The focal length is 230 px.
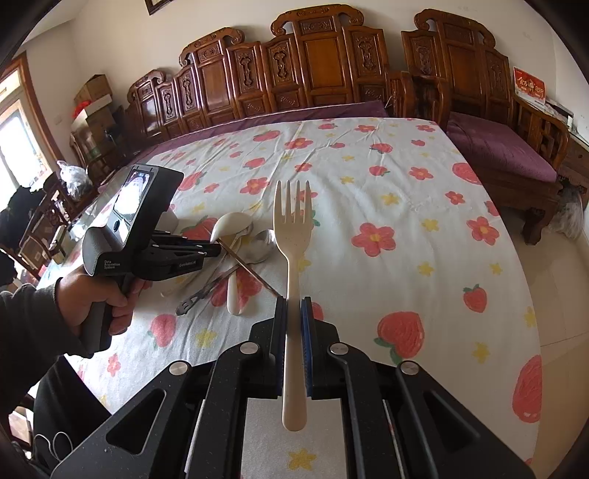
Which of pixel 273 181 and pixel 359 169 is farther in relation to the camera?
pixel 273 181

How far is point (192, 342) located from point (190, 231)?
20.2cm

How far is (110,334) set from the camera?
176mm

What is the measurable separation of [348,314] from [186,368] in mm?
180

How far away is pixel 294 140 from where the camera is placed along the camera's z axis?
522 millimetres

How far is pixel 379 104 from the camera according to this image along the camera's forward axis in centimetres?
91.6

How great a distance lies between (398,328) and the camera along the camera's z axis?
194mm

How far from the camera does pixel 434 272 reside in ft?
0.73

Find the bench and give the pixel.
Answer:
(500,146)

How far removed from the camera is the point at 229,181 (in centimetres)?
44.9

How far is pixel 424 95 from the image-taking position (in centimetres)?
62.8

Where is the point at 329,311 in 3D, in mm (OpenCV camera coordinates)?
(37, 64, 225)

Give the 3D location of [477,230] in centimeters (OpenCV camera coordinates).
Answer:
(25.9, -2.6, 24.1)

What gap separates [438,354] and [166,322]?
31.6 centimetres

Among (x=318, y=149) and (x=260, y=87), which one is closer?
(x=318, y=149)

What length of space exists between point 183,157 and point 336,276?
67.0cm

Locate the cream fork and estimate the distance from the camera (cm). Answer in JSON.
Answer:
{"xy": [292, 235], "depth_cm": 16.4}

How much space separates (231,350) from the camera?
7.7 centimetres

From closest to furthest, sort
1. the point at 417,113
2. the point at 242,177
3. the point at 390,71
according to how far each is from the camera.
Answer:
1. the point at 242,177
2. the point at 417,113
3. the point at 390,71
